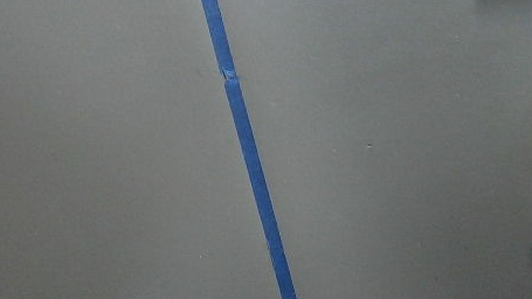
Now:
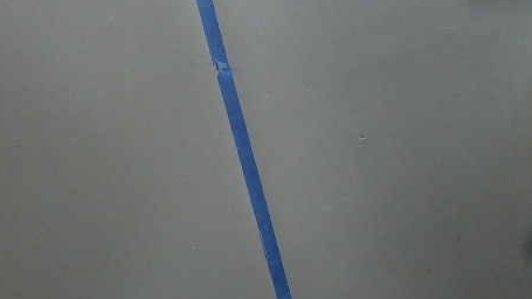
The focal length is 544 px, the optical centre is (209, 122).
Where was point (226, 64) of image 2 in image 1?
[233, 73]
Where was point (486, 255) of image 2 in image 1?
[494, 263]
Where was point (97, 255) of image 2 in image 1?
[104, 263]
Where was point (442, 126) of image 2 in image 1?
[450, 135]
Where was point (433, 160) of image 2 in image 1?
[440, 169]
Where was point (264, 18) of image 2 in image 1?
[272, 26]
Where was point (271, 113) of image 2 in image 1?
[279, 122]
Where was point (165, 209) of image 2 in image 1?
[172, 218]
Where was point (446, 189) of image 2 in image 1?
[453, 198]
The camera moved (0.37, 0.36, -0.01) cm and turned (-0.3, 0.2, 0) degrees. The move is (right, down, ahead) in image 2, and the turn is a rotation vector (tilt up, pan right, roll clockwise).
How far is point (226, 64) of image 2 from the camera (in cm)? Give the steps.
Match in image 1: (233, 73)
Lens distortion: small
Corrected for the turn = (233, 73) rotated by (0.3, -0.2, 0) degrees = (231, 70)
Disparity in y = 70 - 64 = 6 px, too small to triangulate
Estimated depth ~ 35.9 cm
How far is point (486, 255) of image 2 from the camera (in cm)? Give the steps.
Match in image 1: (494, 263)
Lens distortion: small
Corrected for the turn = (494, 263) rotated by (0.3, -0.2, 0) degrees = (491, 260)
Disparity in x = 491 - 486 = 5 px, too small to triangulate
Estimated depth ~ 36.8 cm
